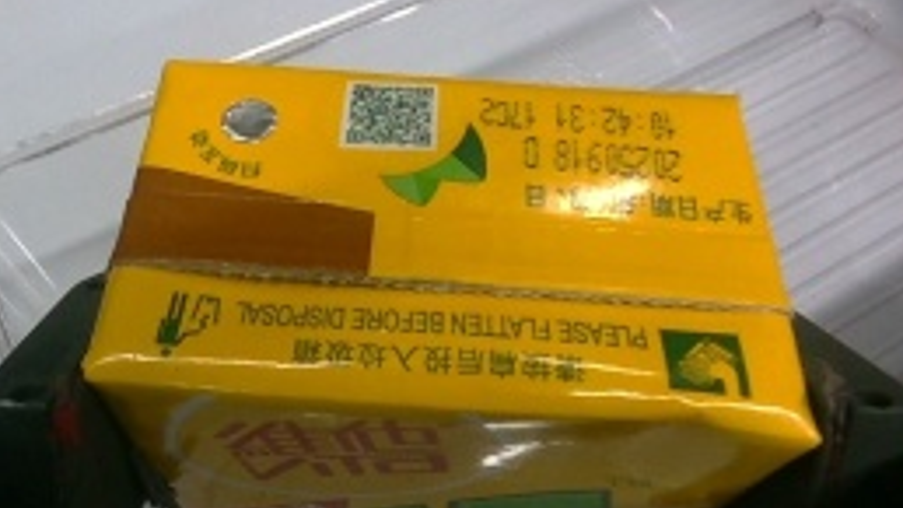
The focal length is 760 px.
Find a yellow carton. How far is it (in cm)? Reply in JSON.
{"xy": [446, 373], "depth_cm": 7.0}
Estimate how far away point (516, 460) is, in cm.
7.7
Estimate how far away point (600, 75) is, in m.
0.23
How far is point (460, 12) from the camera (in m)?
0.25
